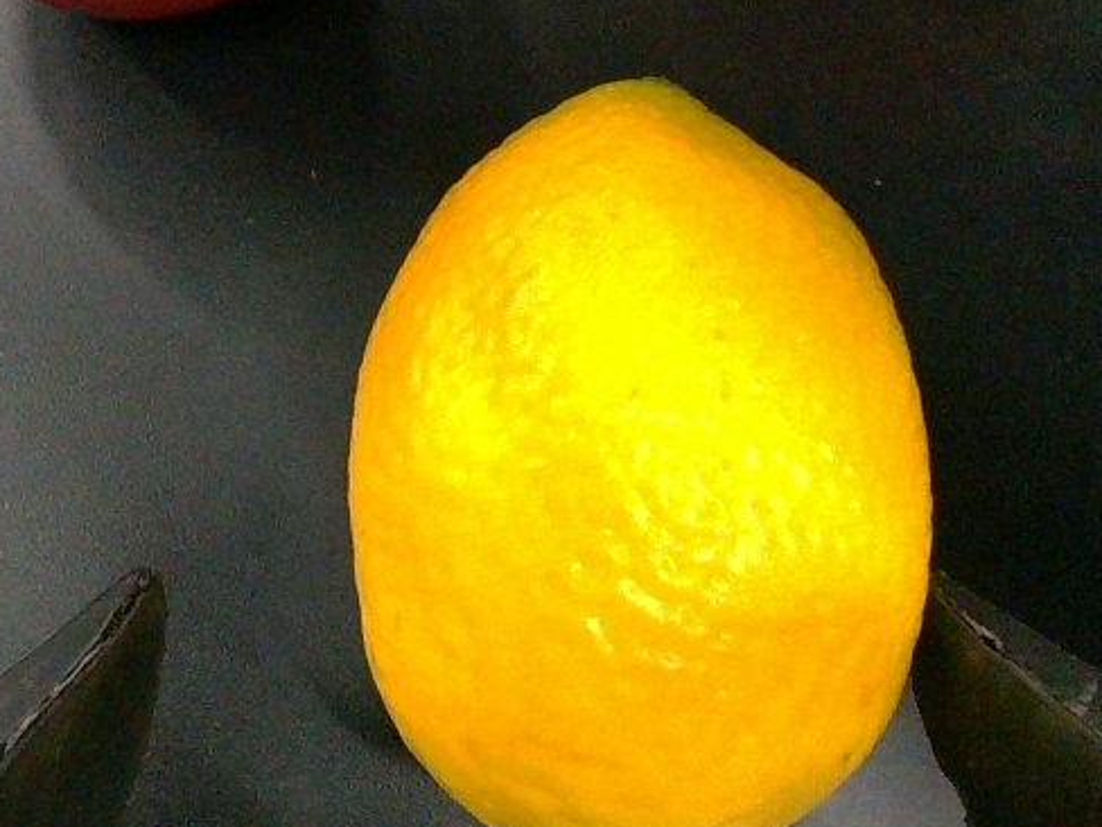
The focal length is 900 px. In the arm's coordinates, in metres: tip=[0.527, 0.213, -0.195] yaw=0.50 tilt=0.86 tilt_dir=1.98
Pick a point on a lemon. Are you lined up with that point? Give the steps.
Lemon: pixel (644, 502)
Going straight down, the gripper lands at: (522, 603)
Gap right in the image ≈ 0.006 m
Gap up in the image ≈ 0.006 m
Image right, in the arm's axes = (cos(yaw), sin(yaw)) = (cos(0.50), sin(0.50)) = (0.878, 0.479)
Image up, in the arm's axes = (-sin(yaw), cos(yaw)) = (-0.479, 0.878)
Move = gap right × image right + gap up × image up = 0.006 × (0.878, 0.479) + 0.006 × (-0.479, 0.878) = (0.002, 0.008) m
Target = tip + move = (0.527, 0.213) + (0.002, 0.008) = (0.529, 0.221) m
Distance to move = √(0.002² + 0.008²) = 0.008 m
Lined up (within 0.02 m)? 0.008 < 0.02, so yes
